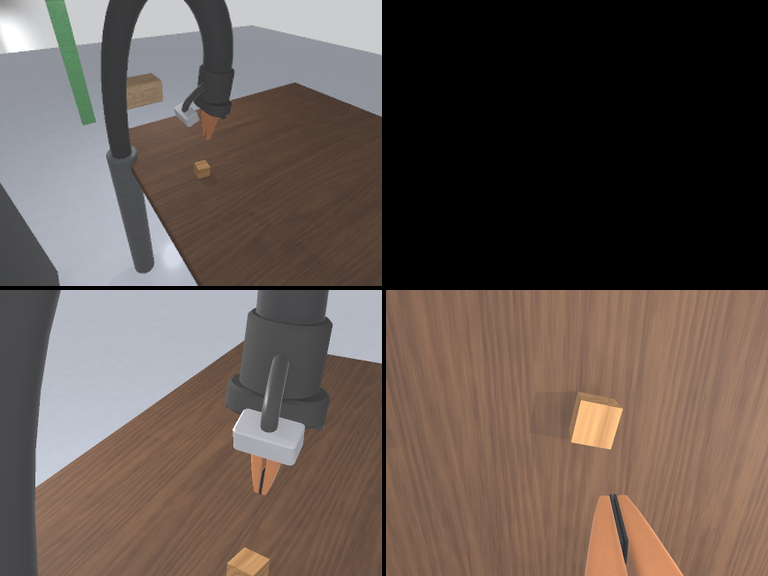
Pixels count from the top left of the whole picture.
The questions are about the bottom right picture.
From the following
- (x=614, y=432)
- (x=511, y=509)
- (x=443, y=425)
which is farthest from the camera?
(x=511, y=509)

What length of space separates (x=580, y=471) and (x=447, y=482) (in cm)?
12.5

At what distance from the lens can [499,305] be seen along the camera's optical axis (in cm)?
18.2

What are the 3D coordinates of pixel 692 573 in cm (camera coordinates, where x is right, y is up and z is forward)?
(13.8, -17.0, 29.9)

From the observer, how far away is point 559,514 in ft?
0.83

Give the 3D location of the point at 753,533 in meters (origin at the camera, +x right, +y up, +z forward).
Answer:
(0.201, -0.115, 0.282)

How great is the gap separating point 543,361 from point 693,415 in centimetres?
14.1

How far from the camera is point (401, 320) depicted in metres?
0.18

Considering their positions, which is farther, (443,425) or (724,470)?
(724,470)

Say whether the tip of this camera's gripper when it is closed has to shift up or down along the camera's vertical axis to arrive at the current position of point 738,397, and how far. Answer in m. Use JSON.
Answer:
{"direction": "up", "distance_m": 0.063}

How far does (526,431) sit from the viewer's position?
219 millimetres

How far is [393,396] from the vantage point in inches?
7.86

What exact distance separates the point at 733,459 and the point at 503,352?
0.23 metres

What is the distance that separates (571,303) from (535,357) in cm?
4.8

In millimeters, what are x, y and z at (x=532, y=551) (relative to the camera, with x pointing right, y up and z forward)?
(-49, -128, 268)

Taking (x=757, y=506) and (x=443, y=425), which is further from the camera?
(x=757, y=506)

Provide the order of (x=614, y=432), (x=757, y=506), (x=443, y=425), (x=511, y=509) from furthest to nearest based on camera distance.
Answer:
(x=757, y=506)
(x=511, y=509)
(x=443, y=425)
(x=614, y=432)

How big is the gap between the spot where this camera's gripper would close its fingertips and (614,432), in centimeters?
8.8

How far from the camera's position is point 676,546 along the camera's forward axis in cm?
28.1

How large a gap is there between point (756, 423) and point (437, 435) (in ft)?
0.94

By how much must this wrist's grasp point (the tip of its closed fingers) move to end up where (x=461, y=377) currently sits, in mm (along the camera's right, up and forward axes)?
(-108, 76, 88)

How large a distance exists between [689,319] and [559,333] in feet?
0.34

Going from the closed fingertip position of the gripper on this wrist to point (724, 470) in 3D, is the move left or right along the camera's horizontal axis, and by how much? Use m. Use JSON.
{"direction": "right", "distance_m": 0.132}

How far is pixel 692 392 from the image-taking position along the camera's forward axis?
21.6 cm

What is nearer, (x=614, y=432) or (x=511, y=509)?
(x=614, y=432)

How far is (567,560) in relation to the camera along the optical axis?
276 mm

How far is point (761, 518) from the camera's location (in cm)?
27.4
